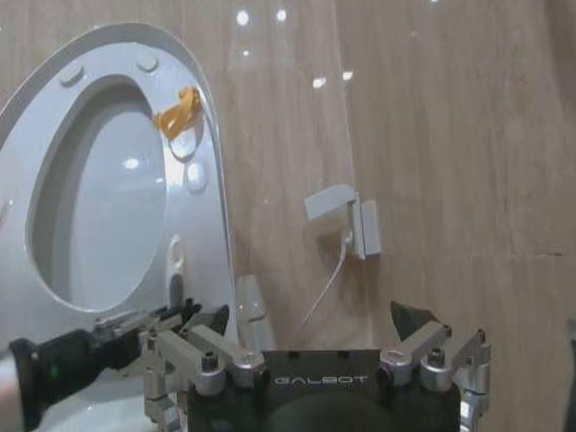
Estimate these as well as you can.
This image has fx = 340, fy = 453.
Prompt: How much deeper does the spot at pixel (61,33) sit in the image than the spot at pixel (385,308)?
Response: Looks like 18.6 cm.

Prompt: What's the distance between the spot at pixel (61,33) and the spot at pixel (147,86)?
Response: I'd say 47.8 cm.

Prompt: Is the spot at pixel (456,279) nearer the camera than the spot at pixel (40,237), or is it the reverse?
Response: The spot at pixel (456,279) is in front.

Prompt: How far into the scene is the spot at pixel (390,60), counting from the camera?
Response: The camera is 55.6 cm from the spot at pixel (390,60).

